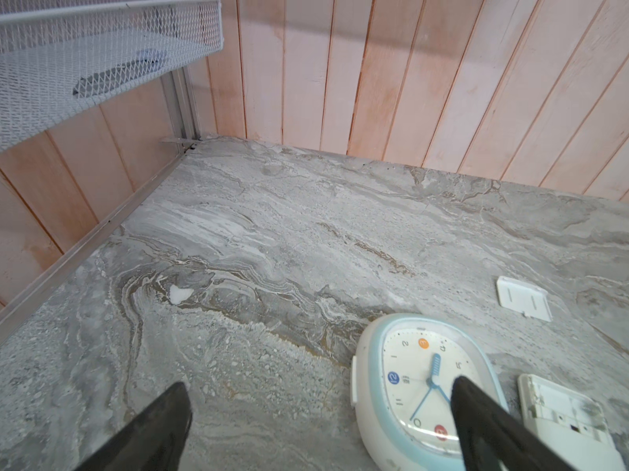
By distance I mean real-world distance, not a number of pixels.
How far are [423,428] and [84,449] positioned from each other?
8.06 inches

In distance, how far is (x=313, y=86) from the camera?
1.421ft

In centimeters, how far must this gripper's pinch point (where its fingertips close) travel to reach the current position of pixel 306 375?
11.6

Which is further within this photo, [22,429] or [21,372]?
[21,372]

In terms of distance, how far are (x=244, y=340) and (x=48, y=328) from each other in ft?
0.500

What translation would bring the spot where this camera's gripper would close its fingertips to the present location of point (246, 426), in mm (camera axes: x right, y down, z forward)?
(-46, 66, 81)

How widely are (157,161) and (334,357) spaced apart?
1.350ft

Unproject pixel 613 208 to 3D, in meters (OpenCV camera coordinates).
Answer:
(0.482, -0.041, 0.419)

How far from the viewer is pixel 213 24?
309 millimetres

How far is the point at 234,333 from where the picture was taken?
0.218 meters

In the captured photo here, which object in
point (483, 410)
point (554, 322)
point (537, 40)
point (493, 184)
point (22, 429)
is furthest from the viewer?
point (493, 184)

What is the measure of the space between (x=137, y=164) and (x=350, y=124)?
340 mm

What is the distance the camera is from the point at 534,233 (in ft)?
1.155

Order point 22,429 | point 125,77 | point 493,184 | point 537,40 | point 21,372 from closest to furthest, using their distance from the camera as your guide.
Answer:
1. point 22,429
2. point 21,372
3. point 125,77
4. point 537,40
5. point 493,184

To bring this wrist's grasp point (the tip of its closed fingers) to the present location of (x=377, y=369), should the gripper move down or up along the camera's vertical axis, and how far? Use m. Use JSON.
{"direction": "down", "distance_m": 0.031}

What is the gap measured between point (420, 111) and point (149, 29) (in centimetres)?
36.9

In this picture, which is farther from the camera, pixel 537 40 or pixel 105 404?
pixel 537 40

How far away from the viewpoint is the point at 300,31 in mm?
393

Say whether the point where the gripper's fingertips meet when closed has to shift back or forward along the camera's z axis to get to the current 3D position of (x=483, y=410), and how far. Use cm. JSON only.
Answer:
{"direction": "back", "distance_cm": 1.9}

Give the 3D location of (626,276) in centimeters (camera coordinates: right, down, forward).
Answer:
(37.5, 4.6, 30.9)

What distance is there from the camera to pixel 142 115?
0.402 m

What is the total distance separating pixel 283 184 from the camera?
1.240 feet

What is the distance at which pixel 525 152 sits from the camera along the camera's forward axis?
17.36 inches

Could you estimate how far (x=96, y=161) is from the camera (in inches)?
13.25

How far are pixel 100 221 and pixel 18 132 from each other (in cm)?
22.2

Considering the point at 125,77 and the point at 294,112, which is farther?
the point at 294,112

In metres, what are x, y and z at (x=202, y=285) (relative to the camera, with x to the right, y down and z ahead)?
(-0.105, 0.045, 0.248)
